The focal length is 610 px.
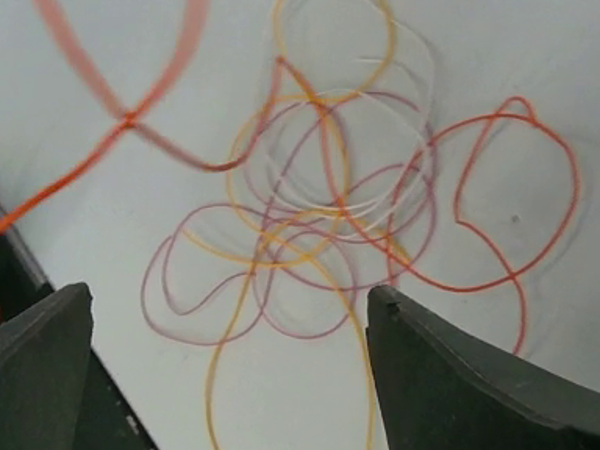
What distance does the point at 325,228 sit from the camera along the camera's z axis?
0.356 meters

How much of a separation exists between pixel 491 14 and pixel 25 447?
0.311m

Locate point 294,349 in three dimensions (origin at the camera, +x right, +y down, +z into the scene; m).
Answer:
(-0.004, 0.071, 0.353)

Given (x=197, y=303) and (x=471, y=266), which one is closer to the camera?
(x=471, y=266)

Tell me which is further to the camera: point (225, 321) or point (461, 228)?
point (225, 321)

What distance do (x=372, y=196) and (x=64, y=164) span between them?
0.932 feet

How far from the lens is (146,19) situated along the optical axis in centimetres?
47.6

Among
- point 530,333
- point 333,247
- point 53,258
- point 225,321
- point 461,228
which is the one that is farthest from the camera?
point 53,258

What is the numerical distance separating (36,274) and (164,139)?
165mm

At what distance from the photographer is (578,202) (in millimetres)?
293

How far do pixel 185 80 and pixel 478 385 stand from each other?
0.389m

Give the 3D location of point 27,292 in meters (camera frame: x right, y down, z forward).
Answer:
(-0.225, 0.056, 0.483)

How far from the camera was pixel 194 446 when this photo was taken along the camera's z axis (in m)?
0.376

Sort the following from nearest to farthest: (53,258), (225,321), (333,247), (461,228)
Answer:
(461,228) < (333,247) < (225,321) < (53,258)

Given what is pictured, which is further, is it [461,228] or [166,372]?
[166,372]

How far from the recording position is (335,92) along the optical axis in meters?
0.370

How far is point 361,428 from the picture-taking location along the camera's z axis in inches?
12.76

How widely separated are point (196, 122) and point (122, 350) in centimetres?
17.0

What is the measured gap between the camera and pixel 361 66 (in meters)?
0.365

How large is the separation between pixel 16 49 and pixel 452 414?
23.54 inches

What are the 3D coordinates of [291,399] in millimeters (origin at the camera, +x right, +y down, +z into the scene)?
(-6, 99, 348)

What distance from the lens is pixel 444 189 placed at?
1.067ft

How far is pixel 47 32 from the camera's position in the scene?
0.548 meters
